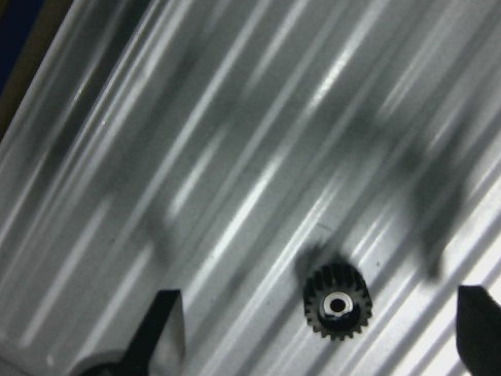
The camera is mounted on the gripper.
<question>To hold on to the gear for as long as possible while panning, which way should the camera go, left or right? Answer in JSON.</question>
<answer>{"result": "right"}</answer>
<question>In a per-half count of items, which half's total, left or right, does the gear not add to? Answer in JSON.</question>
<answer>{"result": "left"}</answer>
